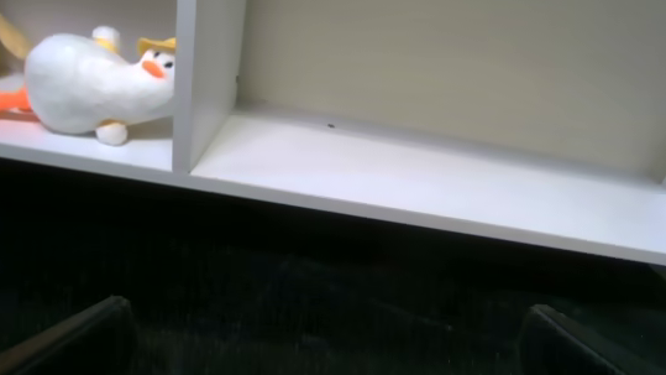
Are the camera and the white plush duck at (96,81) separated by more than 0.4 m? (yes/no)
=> no
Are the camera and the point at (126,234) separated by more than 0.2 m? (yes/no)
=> yes
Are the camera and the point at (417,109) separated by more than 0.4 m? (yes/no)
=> yes
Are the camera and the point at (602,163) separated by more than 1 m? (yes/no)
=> no
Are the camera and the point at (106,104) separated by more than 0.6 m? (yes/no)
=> no
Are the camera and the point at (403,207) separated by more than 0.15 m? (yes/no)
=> yes
